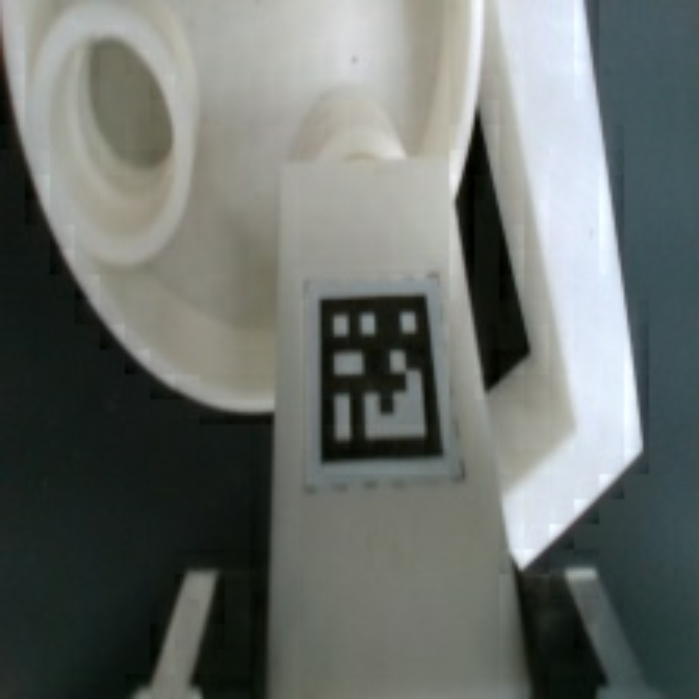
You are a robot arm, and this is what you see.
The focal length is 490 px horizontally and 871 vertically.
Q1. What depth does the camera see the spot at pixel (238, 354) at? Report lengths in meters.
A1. The depth is 0.146 m.

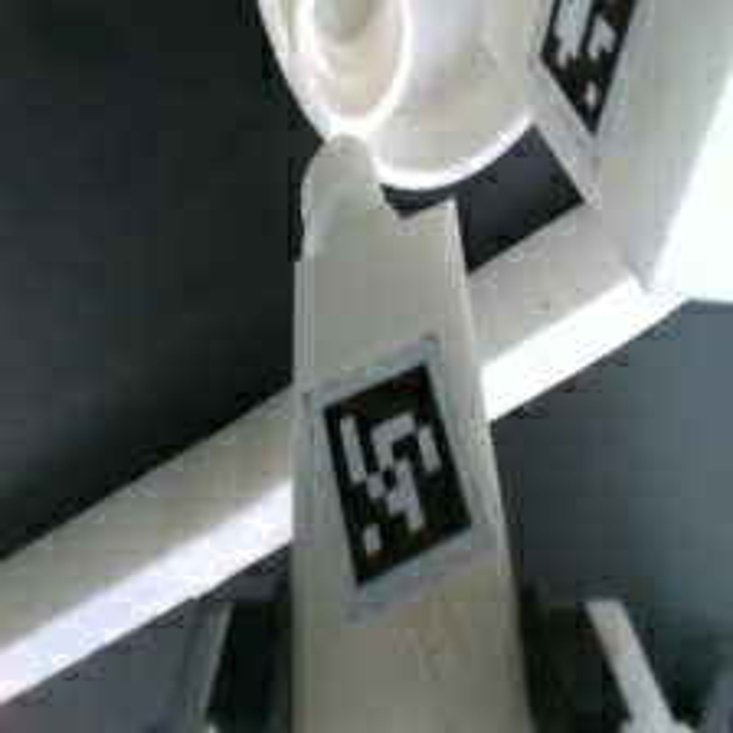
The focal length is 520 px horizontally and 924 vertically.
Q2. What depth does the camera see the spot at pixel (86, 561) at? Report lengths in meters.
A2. The depth is 0.229 m.

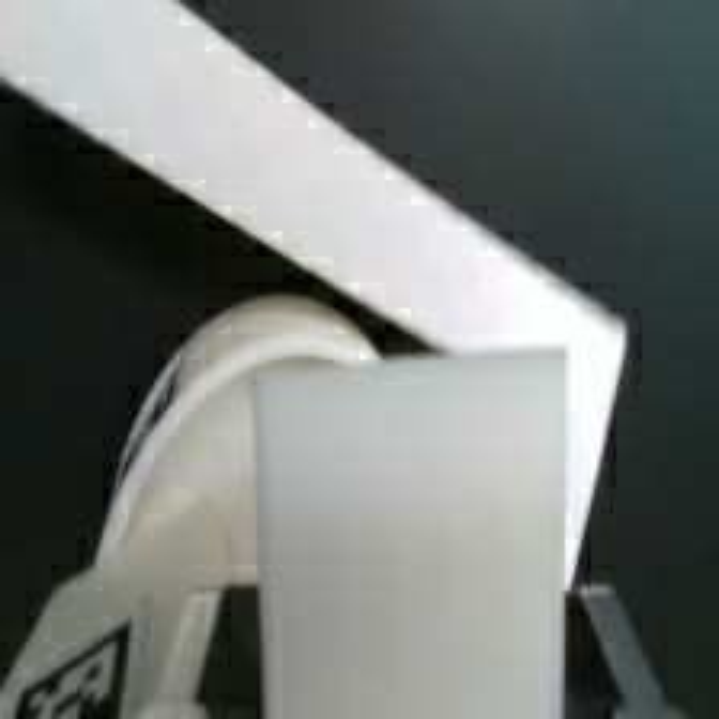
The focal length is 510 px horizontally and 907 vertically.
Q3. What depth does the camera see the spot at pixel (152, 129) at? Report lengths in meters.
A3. The depth is 0.104 m.

